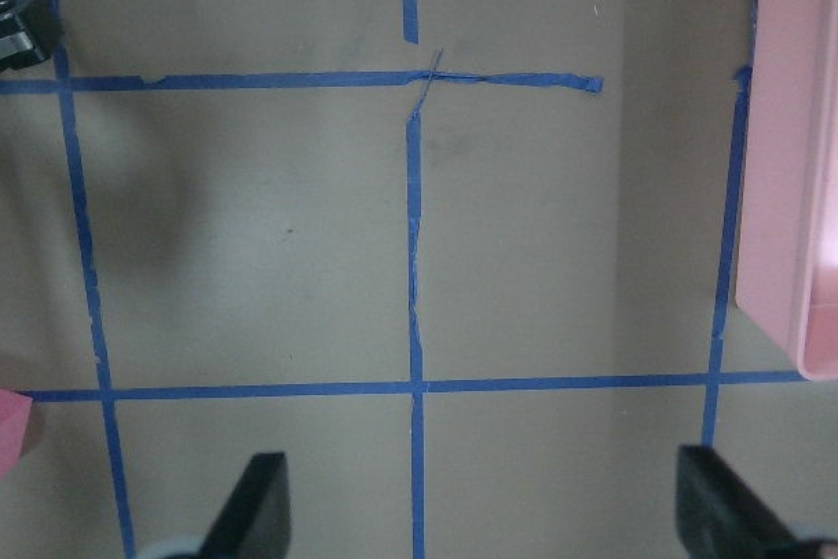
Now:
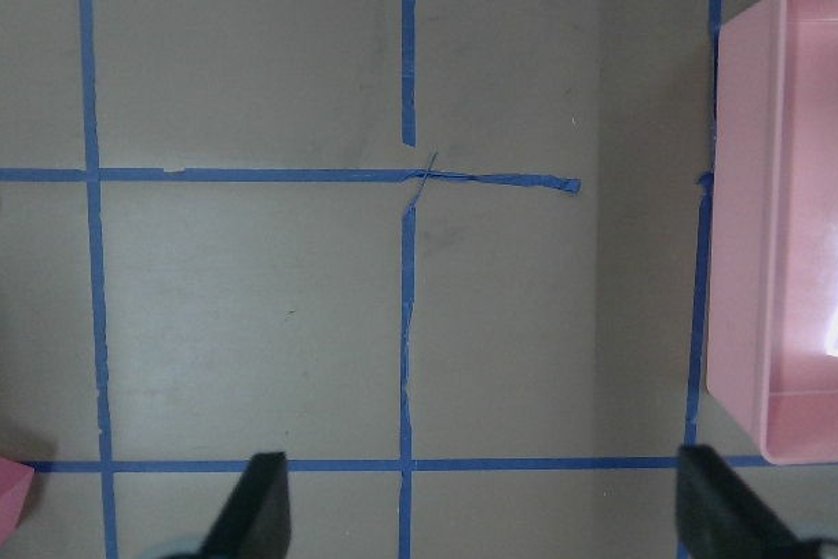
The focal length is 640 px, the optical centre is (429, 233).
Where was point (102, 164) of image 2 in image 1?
[73, 73]
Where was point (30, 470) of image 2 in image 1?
[29, 399]
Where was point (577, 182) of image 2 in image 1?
[599, 81]
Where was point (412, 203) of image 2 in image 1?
[416, 108]
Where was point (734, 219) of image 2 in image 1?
[775, 117]
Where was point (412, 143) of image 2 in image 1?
[414, 41]
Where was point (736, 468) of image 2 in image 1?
[764, 385]
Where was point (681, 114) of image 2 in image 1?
[718, 0]
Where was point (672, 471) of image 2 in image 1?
[696, 388]
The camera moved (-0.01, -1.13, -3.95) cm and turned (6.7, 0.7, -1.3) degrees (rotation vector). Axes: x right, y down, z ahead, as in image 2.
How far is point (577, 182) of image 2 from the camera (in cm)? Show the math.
Match in image 1: (599, 81)
Lens distortion: small
Corrected for the turn = (599, 81) rotated by (-6.7, -0.7, 1.3) degrees = (590, 162)
Shift in y = 162 - 182 = -20 px
Pixels from centre = 162 - 233 = -71 px
Depth = (focal length * move down - pixels from centre * move ahead) / shift = (640 * (-1.13) - (-71) * (-3.95)) / (-20) = (-723.2 - 280.45) / (-20) = -1003.65 / (-20) = 50.2 cm
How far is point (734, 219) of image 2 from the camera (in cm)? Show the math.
Match in image 1: (775, 117)
Lens distortion: small
Corrected for the turn = (775, 117) rotated by (-6.7, -0.7, 1.3) degrees = (762, 201)
Shift in x = 762 - 734 = 28 px
Pixels from centre = 762 - 429 = 333 px
Depth = (focal length * move right - pixels from centre * move ahead) / shift = (640 * (-0.01) - 333 * (-3.95)) / 28 = (-6.4 - (-1315.35)) / 28 = 1308.95 / 28 = 46.7 cm
